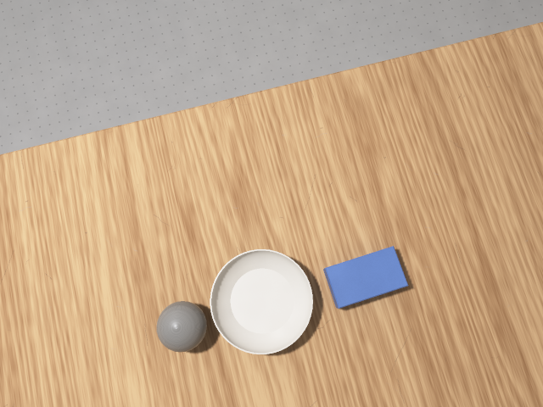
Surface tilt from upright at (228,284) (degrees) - 53 degrees
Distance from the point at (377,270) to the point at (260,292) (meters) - 0.10 m
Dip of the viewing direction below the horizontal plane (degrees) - 78 degrees
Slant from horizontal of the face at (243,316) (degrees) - 0 degrees
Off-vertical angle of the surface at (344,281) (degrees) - 90 degrees
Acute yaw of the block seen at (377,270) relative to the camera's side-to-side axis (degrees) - 18 degrees
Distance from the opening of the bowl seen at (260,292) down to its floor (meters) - 0.02 m
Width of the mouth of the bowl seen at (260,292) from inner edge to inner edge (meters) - 0.08 m
